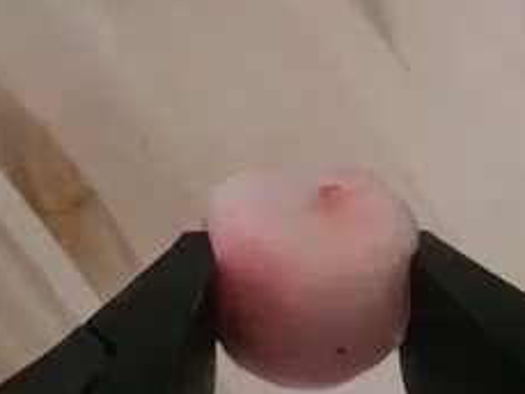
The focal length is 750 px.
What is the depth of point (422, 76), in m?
0.223
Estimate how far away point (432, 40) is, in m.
0.223
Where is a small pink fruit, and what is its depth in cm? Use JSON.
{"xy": [310, 273], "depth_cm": 9.5}
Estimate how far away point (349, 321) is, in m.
0.095
